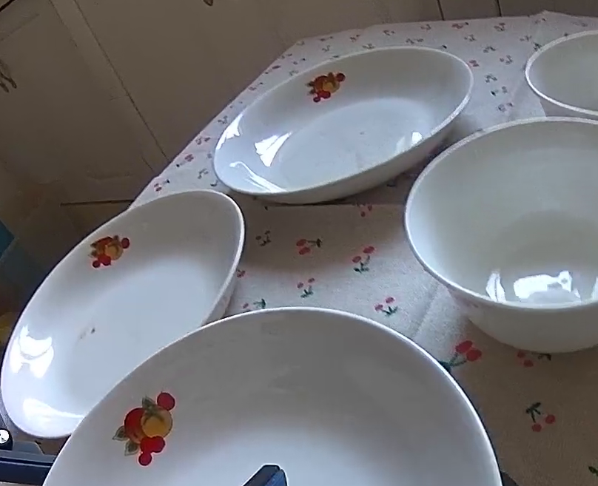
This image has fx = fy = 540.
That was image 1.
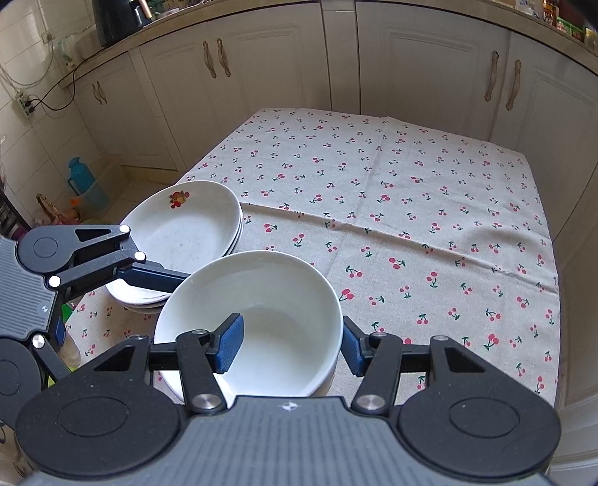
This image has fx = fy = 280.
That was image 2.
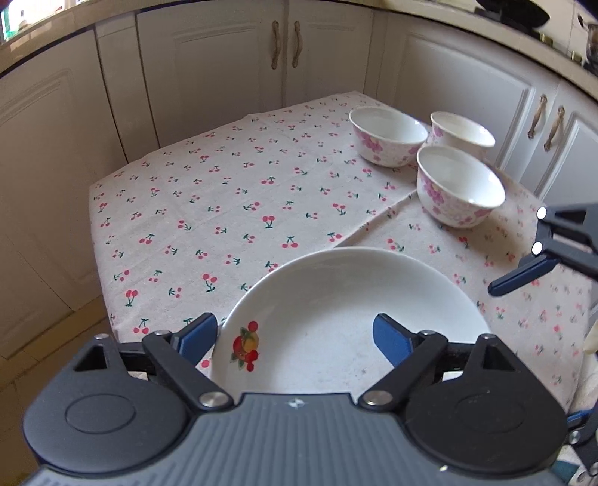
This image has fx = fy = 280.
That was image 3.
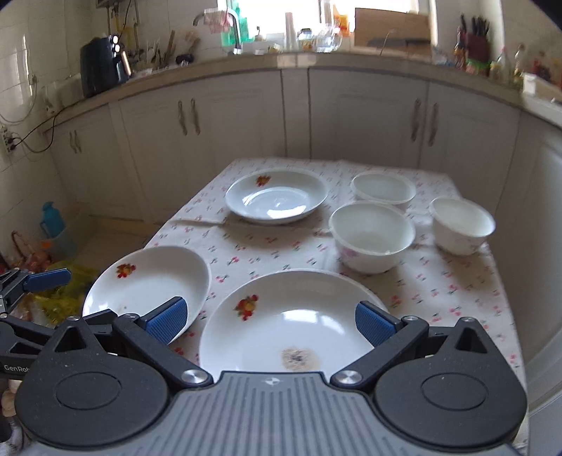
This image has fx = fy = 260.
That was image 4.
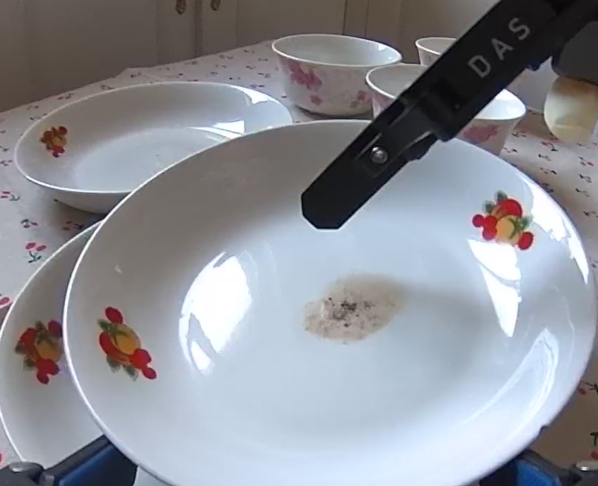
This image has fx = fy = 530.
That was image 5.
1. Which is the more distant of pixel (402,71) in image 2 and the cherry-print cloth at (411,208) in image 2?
Pixel (402,71) in image 2.
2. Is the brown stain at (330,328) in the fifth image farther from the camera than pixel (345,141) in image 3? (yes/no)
No.
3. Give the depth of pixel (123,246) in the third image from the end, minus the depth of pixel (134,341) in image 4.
17.8 centimeters.
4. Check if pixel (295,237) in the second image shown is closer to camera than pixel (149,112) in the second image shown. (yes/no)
Yes.
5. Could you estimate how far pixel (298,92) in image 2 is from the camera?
72.9 centimeters.
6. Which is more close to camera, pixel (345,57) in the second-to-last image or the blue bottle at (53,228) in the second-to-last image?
Pixel (345,57) in the second-to-last image.
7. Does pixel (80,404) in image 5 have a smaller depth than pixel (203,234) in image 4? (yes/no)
Yes.
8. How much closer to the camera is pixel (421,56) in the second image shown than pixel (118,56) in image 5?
26.6 centimeters.
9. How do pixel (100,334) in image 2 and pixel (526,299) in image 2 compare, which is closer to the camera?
Pixel (526,299) in image 2.
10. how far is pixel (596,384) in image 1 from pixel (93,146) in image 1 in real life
144.4 centimeters.
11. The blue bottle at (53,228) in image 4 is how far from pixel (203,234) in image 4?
141.7 centimeters.
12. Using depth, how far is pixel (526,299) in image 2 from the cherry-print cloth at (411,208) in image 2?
17.8 centimeters.
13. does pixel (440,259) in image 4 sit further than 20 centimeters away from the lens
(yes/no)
Yes.
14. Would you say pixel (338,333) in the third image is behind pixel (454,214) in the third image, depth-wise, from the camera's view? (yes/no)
No.
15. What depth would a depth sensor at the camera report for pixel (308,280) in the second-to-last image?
28.6 centimeters.
